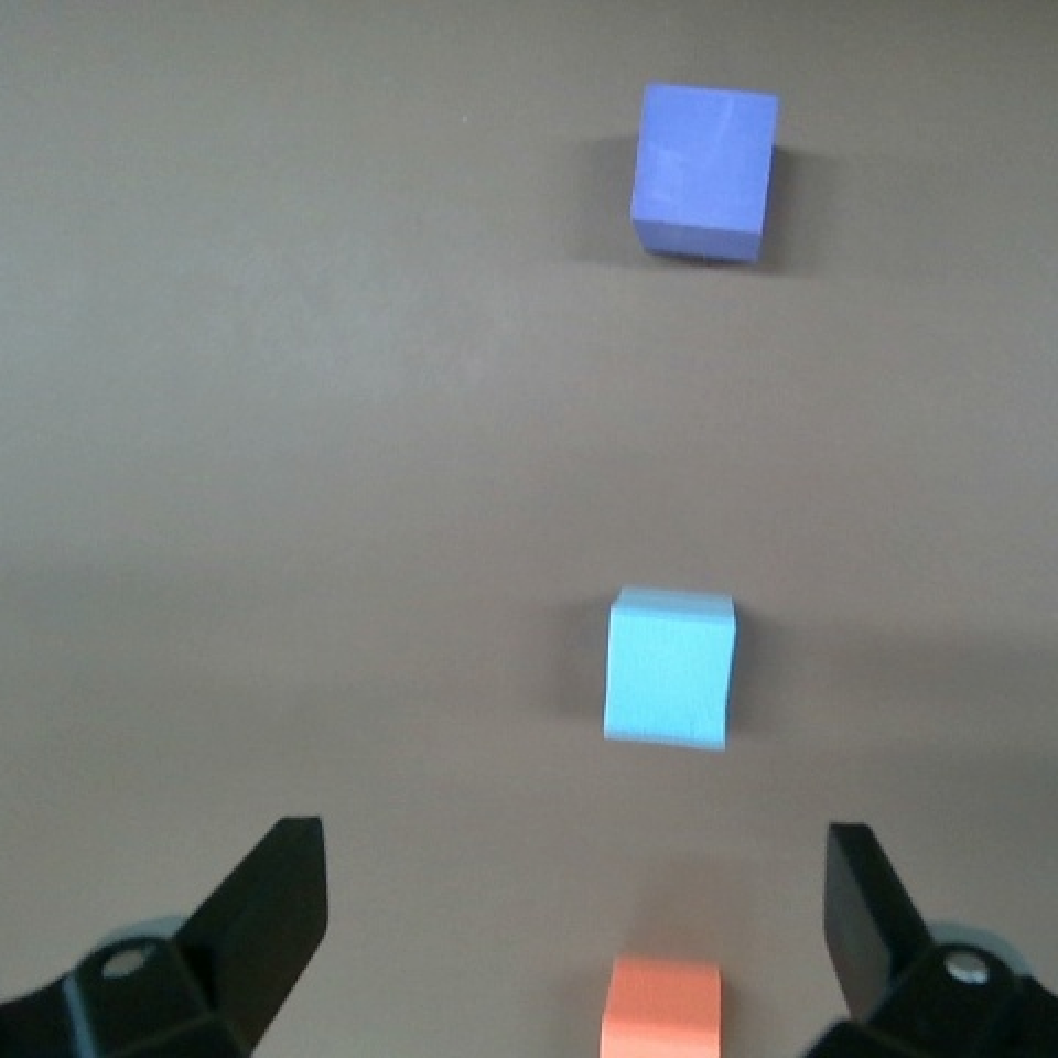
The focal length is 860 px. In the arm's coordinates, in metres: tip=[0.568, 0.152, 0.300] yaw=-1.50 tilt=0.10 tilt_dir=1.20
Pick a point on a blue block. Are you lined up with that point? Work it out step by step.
Blue block: at (706, 137)
Going straight down, the gripper lands at: (660, 622)
Error right in the image ≈ 0.024 m
Error up in the image ≈ 0.219 m
Image right, in the arm's axes = (cos(yaw), sin(yaw)) = (cos(-1.50), sin(-1.50)) = (0.071, -0.997)
Image up, in the arm's axes = (-sin(yaw), cos(yaw)) = (0.997, 0.071)
Move = error right × image right + error up × image up = 0.024 × (0.071, -0.997) + 0.219 × (0.997, 0.071) = (0.220, -0.008) m
Target = tip + move = (0.568, 0.152) + (0.220, -0.008) = (0.788, 0.144) m
Length of the move = √(0.220² + (-0.008)²) = 0.220 m
Lined up (within 0.02 m)? 0.220 ≥ 0.02, so no
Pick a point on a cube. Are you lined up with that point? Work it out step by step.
Cube: at (662, 1003)
Going straight down, the gripper lands at: (660, 622)
Error right in the image ≈ -0.004 m
Error up in the image ≈ -0.211 m
Image right, in the arm's axes = (cos(yaw), sin(yaw)) = (cos(-1.50), sin(-1.50)) = (0.071, -0.997)
Image up, in the arm's axes = (-sin(yaw), cos(yaw)) = (0.997, 0.071)
Move = error right × image right + error up × image up = -0.004 × (0.071, -0.997) + (-0.211) × (0.997, 0.071) = (-0.211, -0.011) m
Target = tip + move = (0.568, 0.152) + (-0.211, -0.011) = (0.357, 0.141) m
Length of the move = √((-0.211)² + (-0.011)²) = 0.211 m
Lined up (within 0.02 m)? 0.211 ≥ 0.02, so no
